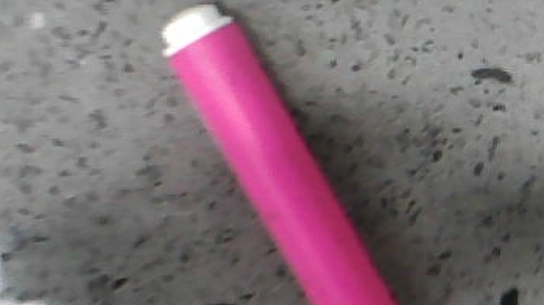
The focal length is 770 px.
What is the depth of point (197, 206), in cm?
16.7
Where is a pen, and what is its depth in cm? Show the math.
Pixel: (289, 207)
Endpoints: (308, 298), (371, 261)
Span in pixels = sqrt((371 - 308)^2 + (298 - 261)^2) = 73 px
True span: about 1.5 cm
Distance from the camera = focal length * true span / span in pixels = 770 * 1.5 / 73 = 15.8 cm
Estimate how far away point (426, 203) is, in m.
0.177
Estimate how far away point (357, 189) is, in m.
0.174
